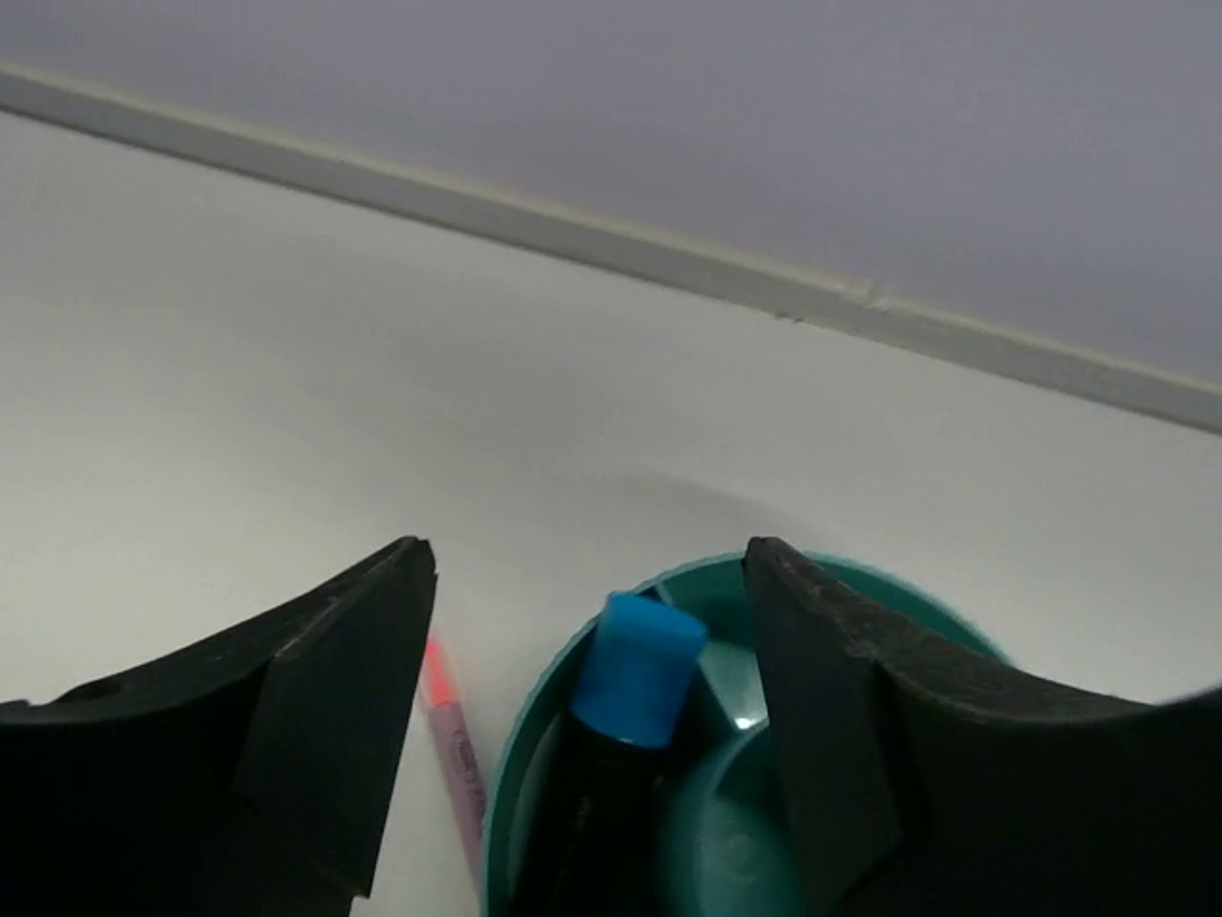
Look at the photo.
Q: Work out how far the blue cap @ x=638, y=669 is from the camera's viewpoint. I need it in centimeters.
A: Approx. 17.3 centimeters
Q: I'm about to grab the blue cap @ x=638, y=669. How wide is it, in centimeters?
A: Approx. 2.4 centimeters
